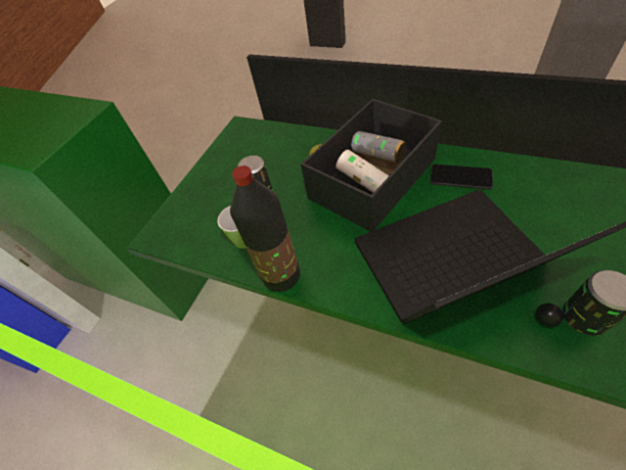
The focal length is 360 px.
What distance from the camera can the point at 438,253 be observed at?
2.550ft

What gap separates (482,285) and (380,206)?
343 millimetres

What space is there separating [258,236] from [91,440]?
4.702ft

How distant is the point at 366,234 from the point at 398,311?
201 mm

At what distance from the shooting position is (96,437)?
147.5cm

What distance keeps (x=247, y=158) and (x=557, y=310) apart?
71.6 centimetres

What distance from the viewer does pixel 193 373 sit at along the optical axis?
1.583m

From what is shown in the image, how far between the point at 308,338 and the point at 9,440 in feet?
4.324

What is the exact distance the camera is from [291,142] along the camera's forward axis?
1.093 meters

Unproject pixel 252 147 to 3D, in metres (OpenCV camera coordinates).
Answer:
(-0.184, -0.267, 1.104)

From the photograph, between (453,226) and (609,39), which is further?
(609,39)

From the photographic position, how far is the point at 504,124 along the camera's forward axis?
107.7 centimetres

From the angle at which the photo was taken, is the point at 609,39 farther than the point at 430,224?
Yes

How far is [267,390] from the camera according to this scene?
1498mm

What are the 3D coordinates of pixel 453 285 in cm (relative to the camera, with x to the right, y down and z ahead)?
(28.3, 10.2, 72.8)

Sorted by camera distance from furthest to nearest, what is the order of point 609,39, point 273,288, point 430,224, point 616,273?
point 609,39, point 430,224, point 273,288, point 616,273

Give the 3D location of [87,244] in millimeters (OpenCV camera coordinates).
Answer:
(-822, 34, 1317)

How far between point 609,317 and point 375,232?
442 millimetres

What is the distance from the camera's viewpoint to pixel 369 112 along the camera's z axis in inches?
38.41

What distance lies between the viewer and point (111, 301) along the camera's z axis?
1.871m

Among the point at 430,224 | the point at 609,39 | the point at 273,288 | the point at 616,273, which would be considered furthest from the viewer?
the point at 609,39

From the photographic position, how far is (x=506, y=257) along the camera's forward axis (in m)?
0.751

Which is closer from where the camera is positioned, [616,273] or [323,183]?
[616,273]
